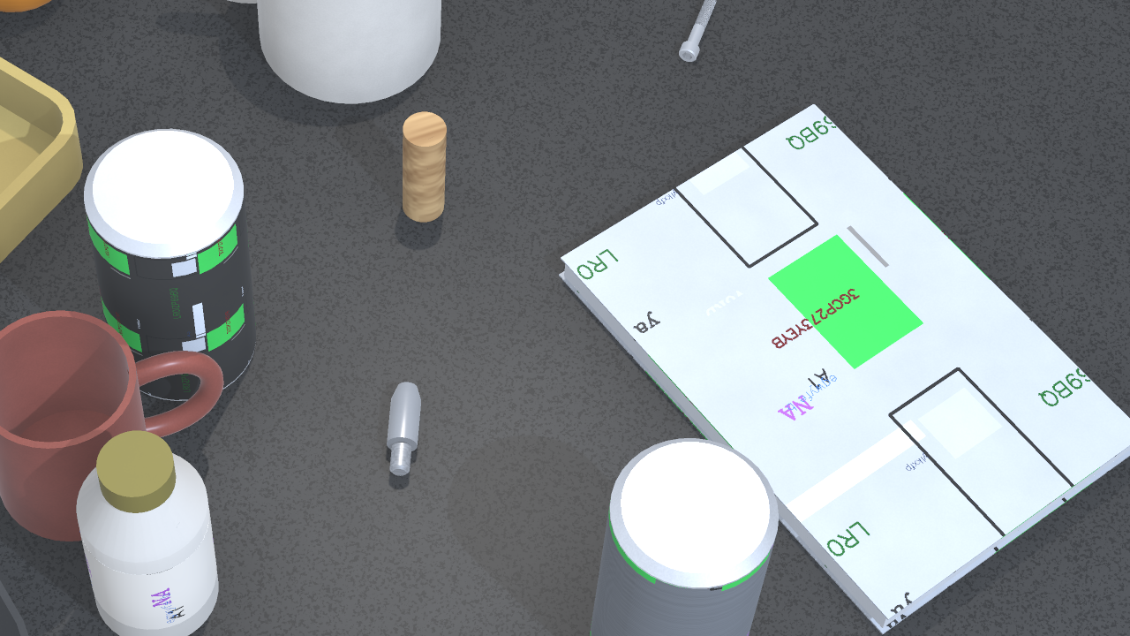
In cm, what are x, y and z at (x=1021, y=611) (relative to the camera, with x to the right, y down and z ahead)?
(19.9, 12.8, 108.3)

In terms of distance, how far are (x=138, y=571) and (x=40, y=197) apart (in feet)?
0.769

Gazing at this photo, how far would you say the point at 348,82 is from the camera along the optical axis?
47.18 inches

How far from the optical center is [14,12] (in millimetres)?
1231

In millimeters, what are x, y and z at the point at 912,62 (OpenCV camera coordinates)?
(175, -128, 1247)

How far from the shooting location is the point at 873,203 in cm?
117.9

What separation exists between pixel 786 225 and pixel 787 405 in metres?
0.099

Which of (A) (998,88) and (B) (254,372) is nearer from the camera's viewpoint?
(B) (254,372)

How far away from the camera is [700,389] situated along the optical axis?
111.7 cm

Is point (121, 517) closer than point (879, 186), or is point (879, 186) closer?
point (121, 517)

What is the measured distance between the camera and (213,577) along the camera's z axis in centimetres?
104.3

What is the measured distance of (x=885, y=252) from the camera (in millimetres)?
1164

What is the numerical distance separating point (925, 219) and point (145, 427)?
14.94 inches

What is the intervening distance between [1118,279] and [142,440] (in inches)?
18.91

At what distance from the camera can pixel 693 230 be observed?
1.164 metres

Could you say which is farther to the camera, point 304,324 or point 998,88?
point 998,88

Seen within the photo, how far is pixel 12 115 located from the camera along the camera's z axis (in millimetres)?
1193
